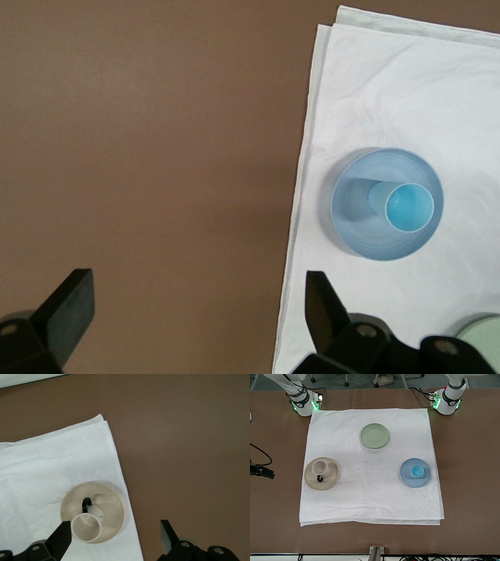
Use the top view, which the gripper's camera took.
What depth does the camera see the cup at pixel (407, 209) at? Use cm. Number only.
57.9
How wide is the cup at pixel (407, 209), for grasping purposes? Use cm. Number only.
10.0
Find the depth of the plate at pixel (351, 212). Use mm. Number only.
623
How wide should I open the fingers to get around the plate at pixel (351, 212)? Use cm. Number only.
19.8
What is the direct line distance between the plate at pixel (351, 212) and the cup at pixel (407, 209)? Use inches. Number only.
3.5
